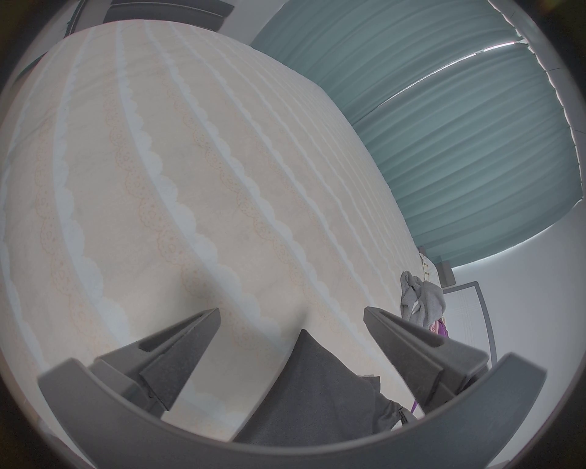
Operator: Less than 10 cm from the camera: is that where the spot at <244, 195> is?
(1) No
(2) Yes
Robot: (1) No
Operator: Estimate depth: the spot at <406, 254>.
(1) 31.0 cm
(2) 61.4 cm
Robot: (2) 61.4 cm
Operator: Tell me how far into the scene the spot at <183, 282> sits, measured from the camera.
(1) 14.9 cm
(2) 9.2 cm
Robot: (2) 9.2 cm
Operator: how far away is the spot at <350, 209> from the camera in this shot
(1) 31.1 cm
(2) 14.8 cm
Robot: (1) 31.1 cm
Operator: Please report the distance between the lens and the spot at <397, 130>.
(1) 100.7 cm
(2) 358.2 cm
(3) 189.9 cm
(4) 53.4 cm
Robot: (1) 100.7 cm
